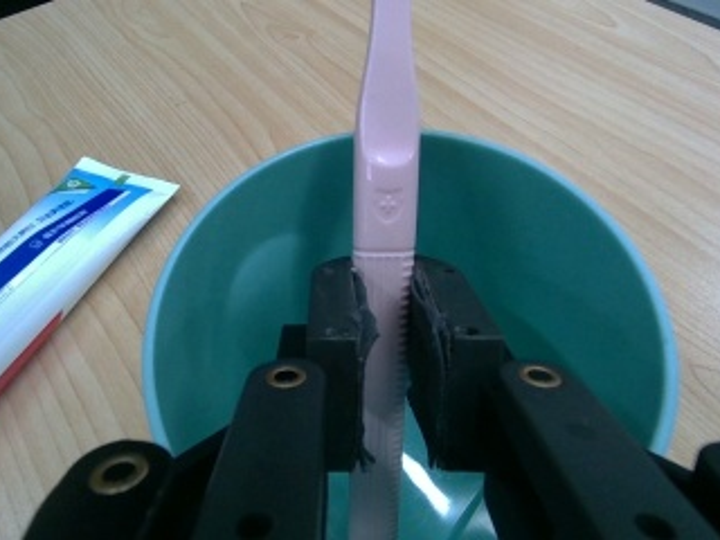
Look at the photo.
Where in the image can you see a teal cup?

(583, 271)

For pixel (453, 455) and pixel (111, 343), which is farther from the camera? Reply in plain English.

Looks like pixel (111, 343).

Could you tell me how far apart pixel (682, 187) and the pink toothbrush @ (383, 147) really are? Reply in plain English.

Just about 206 mm.

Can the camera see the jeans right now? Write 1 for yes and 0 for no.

0

